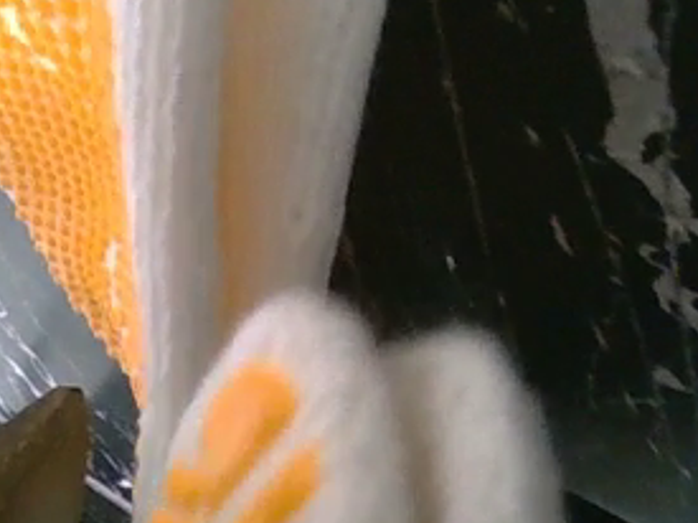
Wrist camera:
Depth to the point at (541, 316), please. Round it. 11 centimeters
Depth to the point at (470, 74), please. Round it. 9 centimeters
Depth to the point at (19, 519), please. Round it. 10 centimeters
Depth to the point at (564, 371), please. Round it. 12 centimeters
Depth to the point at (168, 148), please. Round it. 8 centimeters
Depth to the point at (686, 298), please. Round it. 10 centimeters
